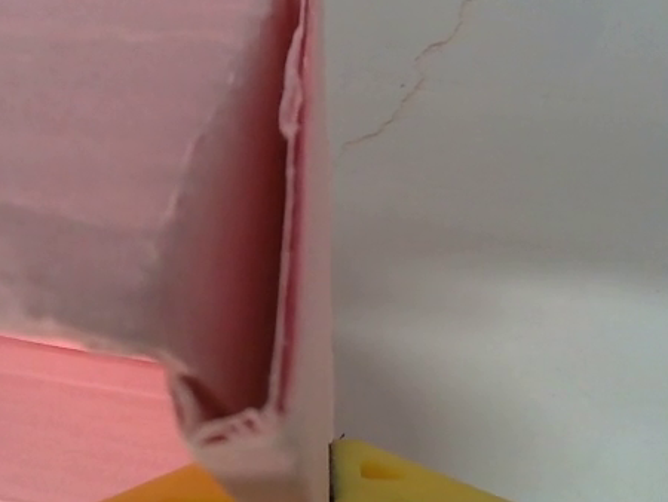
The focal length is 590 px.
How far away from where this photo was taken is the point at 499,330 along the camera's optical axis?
0.175 metres

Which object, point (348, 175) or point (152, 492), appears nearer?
point (152, 492)

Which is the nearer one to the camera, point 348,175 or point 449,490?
point 449,490

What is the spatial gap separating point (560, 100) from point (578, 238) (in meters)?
0.042

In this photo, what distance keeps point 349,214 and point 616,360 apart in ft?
0.289

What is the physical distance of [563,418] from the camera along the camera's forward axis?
0.556ft

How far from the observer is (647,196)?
0.171 metres

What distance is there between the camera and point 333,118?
190 mm

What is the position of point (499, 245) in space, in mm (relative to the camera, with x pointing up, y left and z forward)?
(2, -49, 177)

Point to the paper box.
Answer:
(291, 391)

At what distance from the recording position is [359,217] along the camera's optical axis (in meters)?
0.186

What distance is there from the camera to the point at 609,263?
6.73 inches

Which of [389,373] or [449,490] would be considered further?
[389,373]

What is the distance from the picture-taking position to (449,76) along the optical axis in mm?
184

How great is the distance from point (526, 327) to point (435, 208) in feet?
0.145

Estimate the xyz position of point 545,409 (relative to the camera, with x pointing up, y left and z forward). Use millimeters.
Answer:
(-46, -61, 171)

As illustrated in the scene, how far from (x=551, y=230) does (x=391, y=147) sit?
54 millimetres

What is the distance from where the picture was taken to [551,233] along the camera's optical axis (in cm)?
17.5
